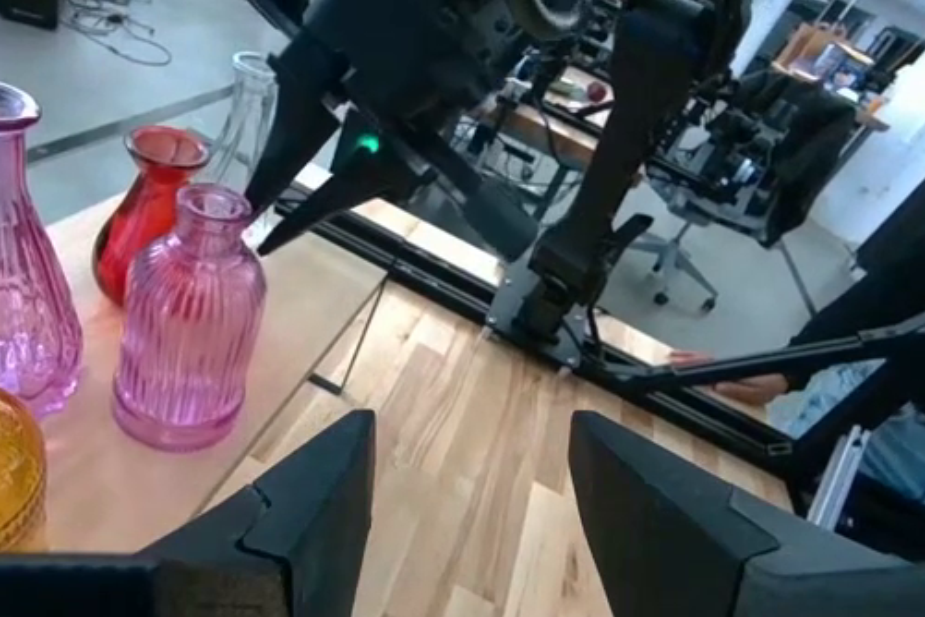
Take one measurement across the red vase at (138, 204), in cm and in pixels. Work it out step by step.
Real size ≈ 9.7 cm
Edge pixels: (98, 283), (176, 130)
Size in pixels = √((176 − 98)² + (283 − 130)²) = 172 px
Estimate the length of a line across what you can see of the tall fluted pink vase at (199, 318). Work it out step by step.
Real size ≈ 5.6 cm
Edge pixels: (125, 308), (257, 326)
Size in pixels = √((257 − 125)² + (326 − 308)²) = 133 px
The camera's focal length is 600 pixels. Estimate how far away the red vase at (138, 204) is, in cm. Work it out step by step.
Distance from the camera = focal length × real size ÷ size in pixels = 600 × 9.7 ÷ 172 = 33.8 cm
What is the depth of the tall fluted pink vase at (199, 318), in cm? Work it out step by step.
Distance from the camera = focal length × real size ÷ size in pixels = 600 × 5.6 ÷ 133 = 25.3 cm
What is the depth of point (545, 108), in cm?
166.8
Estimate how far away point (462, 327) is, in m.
0.736
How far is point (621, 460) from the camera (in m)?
0.085
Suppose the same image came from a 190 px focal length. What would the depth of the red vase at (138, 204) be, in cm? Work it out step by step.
Distance from the camera = focal length × real size ÷ size in pixels = 190 × 9.7 ÷ 172 = 10.7 cm
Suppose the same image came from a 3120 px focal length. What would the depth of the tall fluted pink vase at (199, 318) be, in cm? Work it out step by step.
Distance from the camera = focal length × real size ÷ size in pixels = 3120 × 5.6 ÷ 133 = 131.4 cm
